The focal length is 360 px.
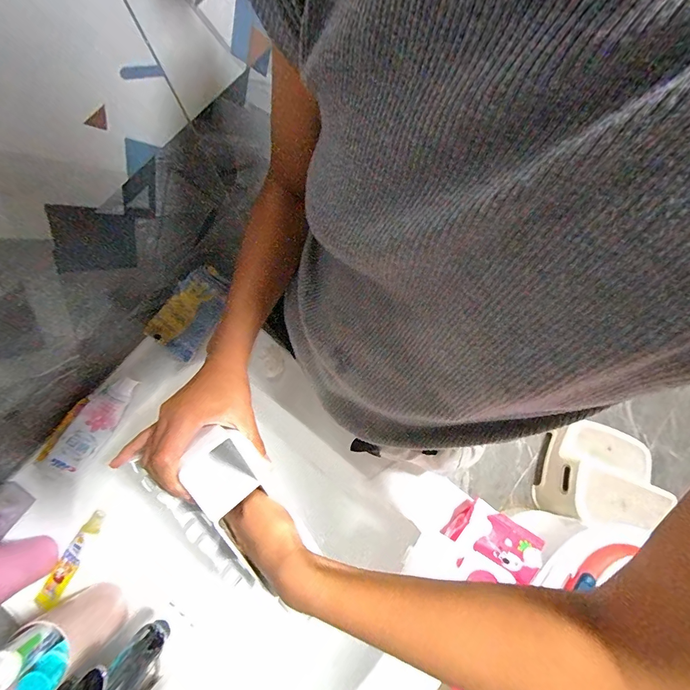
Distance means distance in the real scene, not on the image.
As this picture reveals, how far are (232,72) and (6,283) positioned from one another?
11.92 inches

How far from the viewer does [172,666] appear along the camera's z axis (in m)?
0.44

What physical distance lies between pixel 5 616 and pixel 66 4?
622mm

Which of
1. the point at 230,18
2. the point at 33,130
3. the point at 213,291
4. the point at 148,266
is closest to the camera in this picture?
the point at 33,130

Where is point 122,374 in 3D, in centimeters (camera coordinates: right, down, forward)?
(-32.0, 4.2, 51.5)

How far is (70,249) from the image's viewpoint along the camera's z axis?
36.0cm

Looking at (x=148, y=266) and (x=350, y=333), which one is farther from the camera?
(x=148, y=266)

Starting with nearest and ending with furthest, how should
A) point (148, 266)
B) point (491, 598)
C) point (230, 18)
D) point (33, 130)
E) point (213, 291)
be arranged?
point (491, 598) → point (33, 130) → point (230, 18) → point (148, 266) → point (213, 291)

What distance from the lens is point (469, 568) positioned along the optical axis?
429 millimetres

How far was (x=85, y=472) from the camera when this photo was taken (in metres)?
0.49

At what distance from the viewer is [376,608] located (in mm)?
239

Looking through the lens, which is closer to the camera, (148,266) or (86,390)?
(148,266)

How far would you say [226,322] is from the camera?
0.36 m

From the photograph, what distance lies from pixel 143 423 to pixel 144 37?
1.461ft

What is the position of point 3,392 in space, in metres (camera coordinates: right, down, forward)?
(-0.380, 0.053, 0.399)

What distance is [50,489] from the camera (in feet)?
1.60

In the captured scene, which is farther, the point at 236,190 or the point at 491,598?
the point at 236,190

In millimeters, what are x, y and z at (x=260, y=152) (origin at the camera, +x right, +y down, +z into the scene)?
(-111, -253, 472)

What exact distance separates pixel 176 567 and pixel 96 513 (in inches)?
5.23

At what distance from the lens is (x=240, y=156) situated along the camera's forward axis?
1.487 feet

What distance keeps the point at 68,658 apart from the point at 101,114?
0.52 m

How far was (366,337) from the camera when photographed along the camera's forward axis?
30.2 centimetres

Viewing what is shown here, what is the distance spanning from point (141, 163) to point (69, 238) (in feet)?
0.34
